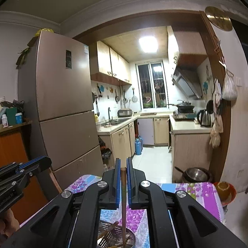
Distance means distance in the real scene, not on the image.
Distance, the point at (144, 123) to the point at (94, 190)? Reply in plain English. Close to 2.77 m.
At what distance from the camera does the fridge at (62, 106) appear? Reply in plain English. I'd estimate 0.75 m.
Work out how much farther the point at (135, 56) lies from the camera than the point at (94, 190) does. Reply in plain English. by 2.52 m
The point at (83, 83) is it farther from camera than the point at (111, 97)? No
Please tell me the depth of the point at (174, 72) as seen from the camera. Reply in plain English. Looks like 1.85 m.
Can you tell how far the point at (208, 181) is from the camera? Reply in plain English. Approximately 0.91 m.
